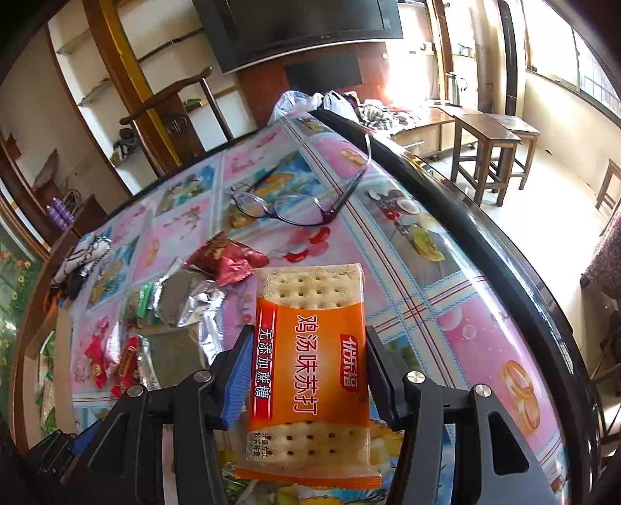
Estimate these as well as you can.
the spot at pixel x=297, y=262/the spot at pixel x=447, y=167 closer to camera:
spot at pixel x=297, y=262
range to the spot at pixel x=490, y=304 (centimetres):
12.9
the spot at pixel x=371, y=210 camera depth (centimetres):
20.6
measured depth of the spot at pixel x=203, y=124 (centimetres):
117.4
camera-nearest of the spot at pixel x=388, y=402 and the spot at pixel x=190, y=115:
spot at pixel x=388, y=402
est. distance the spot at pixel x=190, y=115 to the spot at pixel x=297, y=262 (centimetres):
145.8
